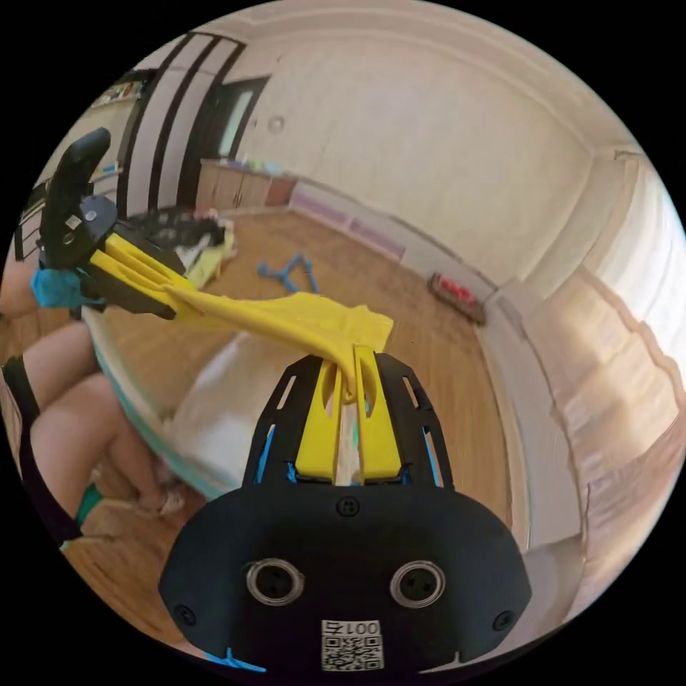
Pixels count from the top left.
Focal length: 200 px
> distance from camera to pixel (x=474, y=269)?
156.4 cm.
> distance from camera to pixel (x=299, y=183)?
158.6 cm.
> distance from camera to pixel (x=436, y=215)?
142.6 cm.
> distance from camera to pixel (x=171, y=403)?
30.2 cm.
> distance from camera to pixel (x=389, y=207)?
152.1 cm.
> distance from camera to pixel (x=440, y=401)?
65.5 cm.
